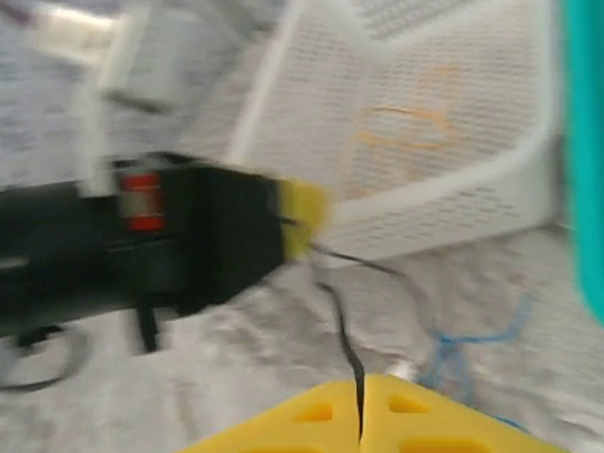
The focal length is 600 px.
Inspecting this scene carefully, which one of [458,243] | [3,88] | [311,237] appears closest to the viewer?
[311,237]

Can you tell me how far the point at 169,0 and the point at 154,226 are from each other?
2.471 feet

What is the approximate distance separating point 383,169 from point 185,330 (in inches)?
9.45

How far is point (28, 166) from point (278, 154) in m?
0.427

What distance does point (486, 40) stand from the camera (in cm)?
53.5

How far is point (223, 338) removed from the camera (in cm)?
53.7

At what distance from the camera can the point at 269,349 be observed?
49.3cm

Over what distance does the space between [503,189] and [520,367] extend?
4.16 inches

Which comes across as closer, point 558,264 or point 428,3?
point 558,264

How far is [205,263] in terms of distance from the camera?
0.249 m

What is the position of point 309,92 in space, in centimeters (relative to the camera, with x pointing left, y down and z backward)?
(-0.8, -12.6, -55.9)

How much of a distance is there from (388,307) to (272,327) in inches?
4.35

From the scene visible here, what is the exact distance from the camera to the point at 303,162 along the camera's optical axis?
52.6 cm

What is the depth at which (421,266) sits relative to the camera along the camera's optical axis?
1.447 ft

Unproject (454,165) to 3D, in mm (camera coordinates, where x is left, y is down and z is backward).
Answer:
(-121, -49, -469)

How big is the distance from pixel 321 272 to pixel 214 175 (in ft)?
0.912

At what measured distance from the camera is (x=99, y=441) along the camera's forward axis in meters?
0.565

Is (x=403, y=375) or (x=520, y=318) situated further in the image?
(x=403, y=375)

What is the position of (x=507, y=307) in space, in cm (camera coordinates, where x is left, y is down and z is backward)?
(-13.1, 5.2, -37.6)

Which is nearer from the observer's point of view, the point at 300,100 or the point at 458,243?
the point at 458,243

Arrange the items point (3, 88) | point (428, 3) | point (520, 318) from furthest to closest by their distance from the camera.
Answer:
point (3, 88) → point (428, 3) → point (520, 318)

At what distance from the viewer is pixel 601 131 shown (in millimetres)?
281

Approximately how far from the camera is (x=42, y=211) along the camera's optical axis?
227 mm
